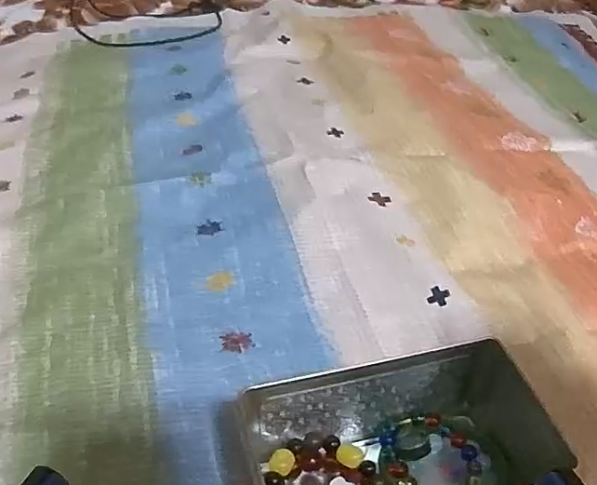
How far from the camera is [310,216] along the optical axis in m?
0.451

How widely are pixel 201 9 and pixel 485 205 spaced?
555mm

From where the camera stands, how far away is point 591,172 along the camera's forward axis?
53.9cm

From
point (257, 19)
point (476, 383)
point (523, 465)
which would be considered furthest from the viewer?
point (257, 19)

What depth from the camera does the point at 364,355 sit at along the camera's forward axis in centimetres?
35.4

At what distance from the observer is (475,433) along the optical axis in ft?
0.979

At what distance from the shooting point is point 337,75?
0.646m

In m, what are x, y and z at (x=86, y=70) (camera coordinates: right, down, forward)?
(-0.257, -0.217, 0.650)

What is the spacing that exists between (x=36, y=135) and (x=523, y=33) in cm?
72.4

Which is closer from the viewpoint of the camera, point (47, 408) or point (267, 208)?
point (47, 408)

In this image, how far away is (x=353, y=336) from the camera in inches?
14.37

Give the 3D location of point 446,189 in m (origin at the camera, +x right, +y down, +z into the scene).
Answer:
(0.128, -0.048, 0.485)

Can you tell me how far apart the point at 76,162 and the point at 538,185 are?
1.414ft

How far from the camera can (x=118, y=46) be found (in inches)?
27.76

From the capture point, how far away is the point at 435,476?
0.924 ft

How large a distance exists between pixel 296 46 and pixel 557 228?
408mm

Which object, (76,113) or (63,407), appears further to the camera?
(76,113)

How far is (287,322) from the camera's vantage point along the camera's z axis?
37.2 cm

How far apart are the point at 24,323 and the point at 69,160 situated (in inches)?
7.97

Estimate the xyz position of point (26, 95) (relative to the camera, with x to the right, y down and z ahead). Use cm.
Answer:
(-31.5, -18.0, 60.3)

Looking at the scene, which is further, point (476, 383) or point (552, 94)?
point (552, 94)

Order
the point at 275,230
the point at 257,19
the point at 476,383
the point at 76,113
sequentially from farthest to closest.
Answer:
the point at 257,19, the point at 76,113, the point at 275,230, the point at 476,383

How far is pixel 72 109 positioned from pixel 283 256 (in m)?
0.324
